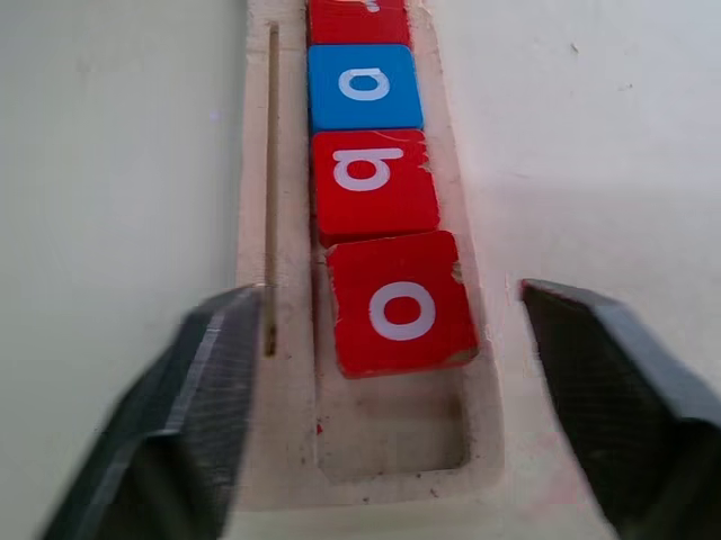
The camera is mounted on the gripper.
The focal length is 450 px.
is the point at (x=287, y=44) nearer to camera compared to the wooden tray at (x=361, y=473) No.
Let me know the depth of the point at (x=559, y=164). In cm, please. 13.5
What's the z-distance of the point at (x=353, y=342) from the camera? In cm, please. 9.7
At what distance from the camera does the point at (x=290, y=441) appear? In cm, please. 9.4
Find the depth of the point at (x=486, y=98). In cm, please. 14.2
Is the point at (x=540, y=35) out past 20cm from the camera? No.
